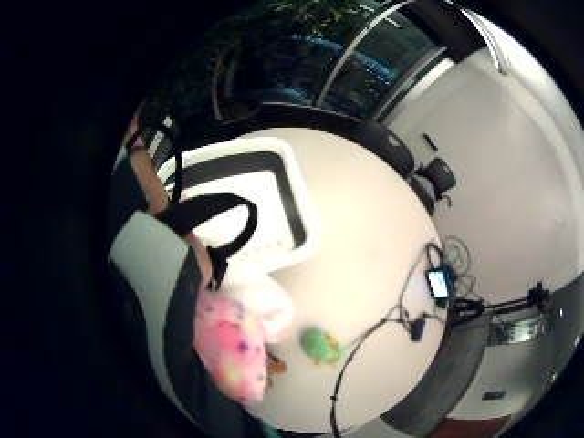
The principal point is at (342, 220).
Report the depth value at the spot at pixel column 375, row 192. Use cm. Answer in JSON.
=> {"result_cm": 50.4}
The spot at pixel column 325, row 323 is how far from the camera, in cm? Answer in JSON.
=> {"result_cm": 28.6}
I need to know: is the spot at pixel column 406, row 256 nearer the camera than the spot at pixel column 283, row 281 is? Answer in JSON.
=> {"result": false}
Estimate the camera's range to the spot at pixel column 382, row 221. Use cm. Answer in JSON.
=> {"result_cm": 46.2}
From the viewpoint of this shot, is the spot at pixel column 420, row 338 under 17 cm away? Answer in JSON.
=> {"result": false}
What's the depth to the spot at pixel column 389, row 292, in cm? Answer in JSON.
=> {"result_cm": 37.3}
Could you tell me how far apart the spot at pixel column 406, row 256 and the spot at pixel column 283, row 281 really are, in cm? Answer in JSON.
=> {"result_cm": 36.3}
